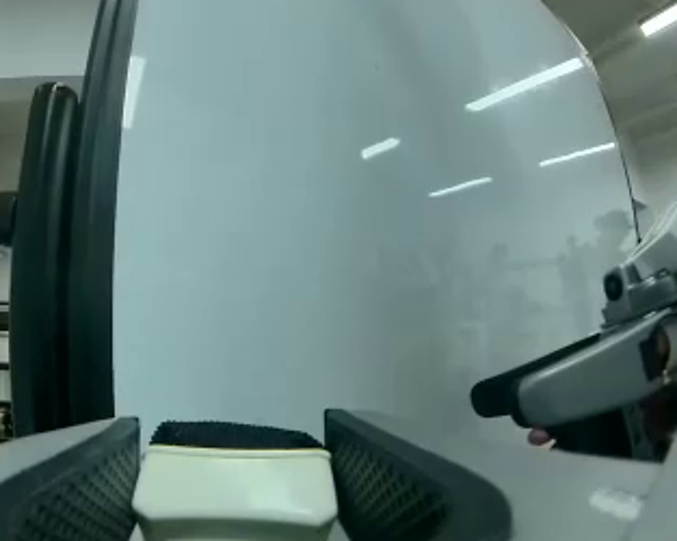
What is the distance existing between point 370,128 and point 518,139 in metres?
0.216

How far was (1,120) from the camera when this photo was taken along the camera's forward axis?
1876mm

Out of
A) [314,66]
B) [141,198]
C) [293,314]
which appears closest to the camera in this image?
[141,198]

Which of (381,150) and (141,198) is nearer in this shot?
(141,198)

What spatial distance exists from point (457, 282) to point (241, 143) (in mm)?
179

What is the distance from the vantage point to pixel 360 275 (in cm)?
19.2

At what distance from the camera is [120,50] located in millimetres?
116

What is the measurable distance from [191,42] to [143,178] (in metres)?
0.086

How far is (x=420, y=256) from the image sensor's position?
0.740 ft

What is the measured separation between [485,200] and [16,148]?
4301 mm

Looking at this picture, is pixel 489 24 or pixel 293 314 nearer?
pixel 293 314

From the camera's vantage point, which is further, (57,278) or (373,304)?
(373,304)

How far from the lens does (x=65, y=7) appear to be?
0.980 meters

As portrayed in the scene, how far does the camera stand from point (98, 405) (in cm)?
10.0

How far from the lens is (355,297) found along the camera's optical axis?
189mm

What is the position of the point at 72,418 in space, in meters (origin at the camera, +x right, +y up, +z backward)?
(-0.098, -0.061, -0.091)

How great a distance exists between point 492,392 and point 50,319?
255 millimetres

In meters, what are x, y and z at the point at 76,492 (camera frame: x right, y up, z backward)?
(-0.048, -0.047, -0.044)

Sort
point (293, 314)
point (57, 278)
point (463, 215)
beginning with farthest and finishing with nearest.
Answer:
1. point (463, 215)
2. point (293, 314)
3. point (57, 278)

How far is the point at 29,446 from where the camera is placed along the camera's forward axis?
0.043 meters

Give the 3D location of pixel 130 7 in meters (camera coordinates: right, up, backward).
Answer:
(-0.098, 0.144, -0.120)

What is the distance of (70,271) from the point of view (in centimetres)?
9.7

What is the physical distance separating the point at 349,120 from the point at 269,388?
16.5 centimetres
